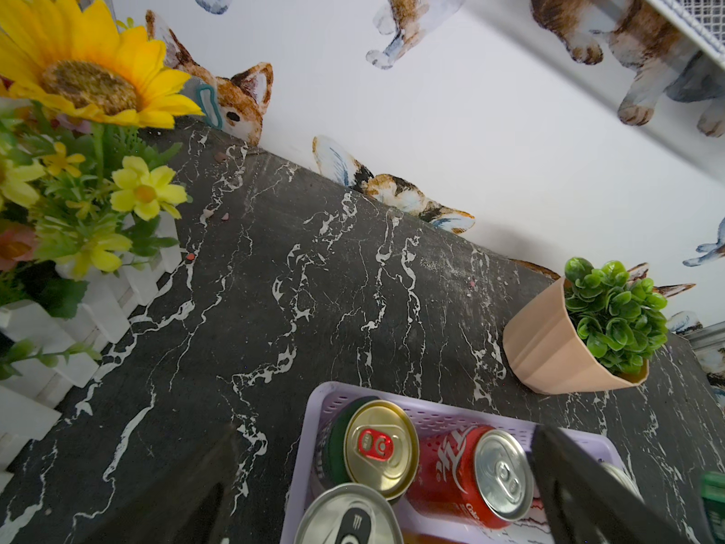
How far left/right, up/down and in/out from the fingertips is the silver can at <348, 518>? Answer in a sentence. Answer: Getting the fingertips onto the silver can at <348, 518> requires moving 2.1cm left, 9.3cm down and 2.5cm forward.
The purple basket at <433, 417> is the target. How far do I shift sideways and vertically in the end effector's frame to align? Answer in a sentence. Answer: To center the purple basket at <433, 417> on the tool axis, the gripper moves 3.9cm right and 14.2cm down.
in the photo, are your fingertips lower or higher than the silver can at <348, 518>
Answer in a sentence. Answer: The fingertips are higher in the photo.
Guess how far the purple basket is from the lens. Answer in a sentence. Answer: From where the picture was taken, the purple basket is about 26.7cm away.
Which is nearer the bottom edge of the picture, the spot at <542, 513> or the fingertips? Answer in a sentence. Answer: The spot at <542, 513> is closer to the bottom edge than the fingertips.
